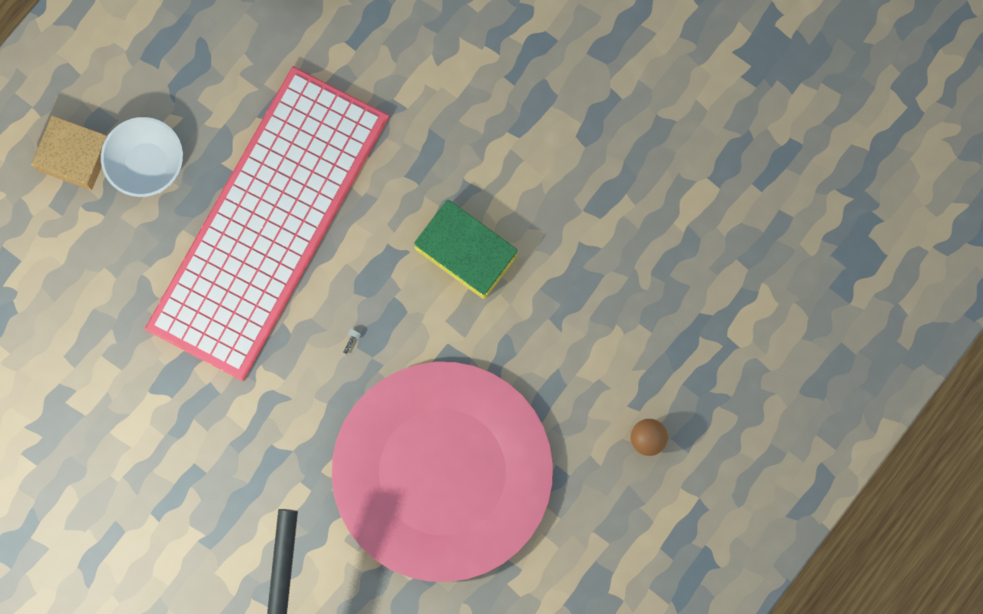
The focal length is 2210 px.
lens-to-plate at (441, 471) distance (feet): 8.3
measured depth of the keyboard at (267, 223) (feet): 8.5
the bolt at (351, 340) camera distance (feet): 8.4
the spot at (928, 387) distance from lens (feet): 8.4
